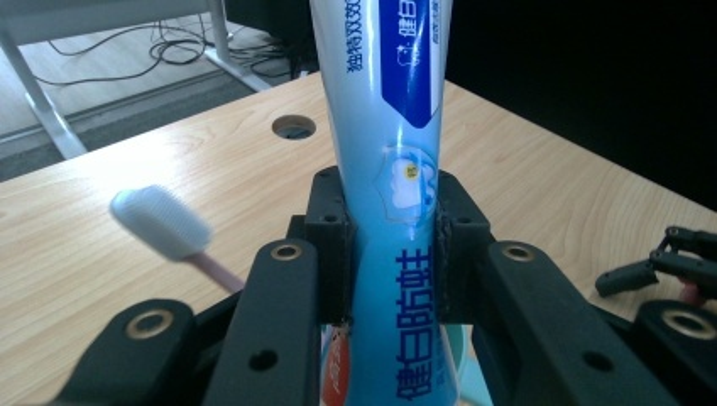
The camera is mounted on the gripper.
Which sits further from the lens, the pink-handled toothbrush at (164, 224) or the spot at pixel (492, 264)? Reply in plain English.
The pink-handled toothbrush at (164, 224) is further away.
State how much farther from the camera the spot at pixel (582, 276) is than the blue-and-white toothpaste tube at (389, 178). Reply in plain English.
Roughly 22.2 cm farther from the camera.
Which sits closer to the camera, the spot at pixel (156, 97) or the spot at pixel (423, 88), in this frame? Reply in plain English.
That's the spot at pixel (423, 88).
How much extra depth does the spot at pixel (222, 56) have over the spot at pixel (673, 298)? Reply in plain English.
Roughly 135.5 cm farther from the camera.
